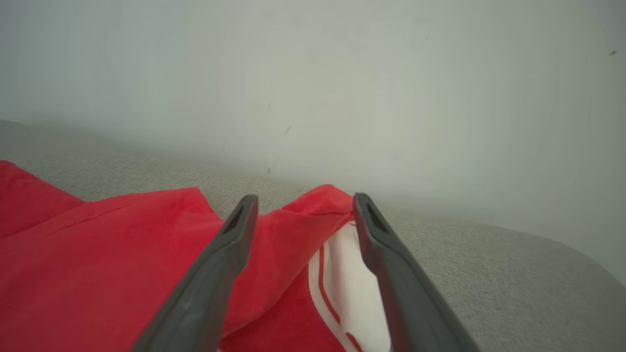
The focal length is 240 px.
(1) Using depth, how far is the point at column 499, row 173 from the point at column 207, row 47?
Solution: 0.445 m
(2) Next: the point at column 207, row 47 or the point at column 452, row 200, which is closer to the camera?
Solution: the point at column 207, row 47
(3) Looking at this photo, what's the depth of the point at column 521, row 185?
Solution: 0.367 m
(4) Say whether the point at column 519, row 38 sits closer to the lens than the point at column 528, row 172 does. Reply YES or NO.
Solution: YES
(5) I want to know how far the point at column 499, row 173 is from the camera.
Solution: 0.359 m
